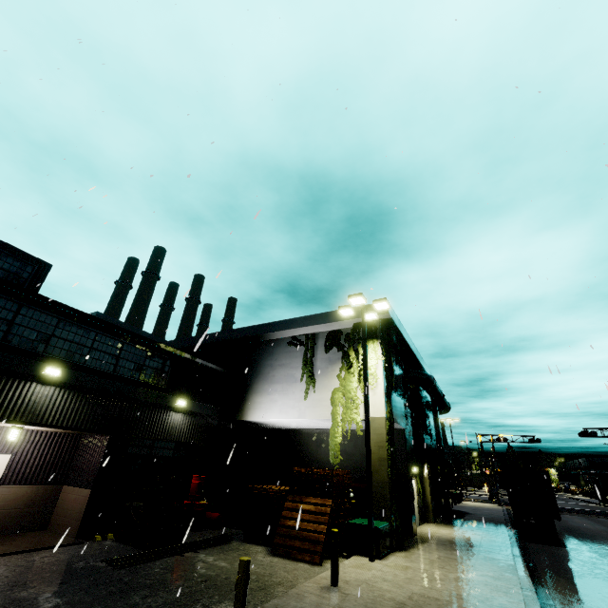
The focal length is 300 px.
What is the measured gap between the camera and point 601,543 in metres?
18.1

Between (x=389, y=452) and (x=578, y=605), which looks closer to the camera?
(x=578, y=605)

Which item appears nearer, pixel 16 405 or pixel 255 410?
pixel 16 405

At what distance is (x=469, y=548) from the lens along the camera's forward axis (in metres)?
13.3

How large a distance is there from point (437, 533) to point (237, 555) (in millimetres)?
11535

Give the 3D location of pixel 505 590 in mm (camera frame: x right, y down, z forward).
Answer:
(5665, 8038, 8531)

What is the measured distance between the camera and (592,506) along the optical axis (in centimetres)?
5034

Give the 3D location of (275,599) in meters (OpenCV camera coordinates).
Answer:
(-0.64, 6.74, 6.92)

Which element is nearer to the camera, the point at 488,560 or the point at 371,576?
the point at 371,576

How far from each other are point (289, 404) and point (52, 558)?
10701 mm

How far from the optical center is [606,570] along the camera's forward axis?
488 inches

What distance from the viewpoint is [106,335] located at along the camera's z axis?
1314 cm

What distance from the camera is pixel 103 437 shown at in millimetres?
12547

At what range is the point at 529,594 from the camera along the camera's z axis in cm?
830

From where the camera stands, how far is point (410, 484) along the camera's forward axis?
52.7 feet

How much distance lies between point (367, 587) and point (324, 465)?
1097 centimetres

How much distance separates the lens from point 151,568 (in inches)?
344

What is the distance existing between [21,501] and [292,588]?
34.8 feet

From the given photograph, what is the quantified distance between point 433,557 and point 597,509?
5492 centimetres

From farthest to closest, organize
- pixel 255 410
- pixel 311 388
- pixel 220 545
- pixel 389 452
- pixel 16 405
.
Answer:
1. pixel 255 410
2. pixel 311 388
3. pixel 389 452
4. pixel 220 545
5. pixel 16 405

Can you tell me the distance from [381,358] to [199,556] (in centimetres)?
1062

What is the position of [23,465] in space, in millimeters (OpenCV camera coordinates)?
(-10576, 6067, 11453)

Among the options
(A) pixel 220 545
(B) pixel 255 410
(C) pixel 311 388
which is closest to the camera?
(A) pixel 220 545
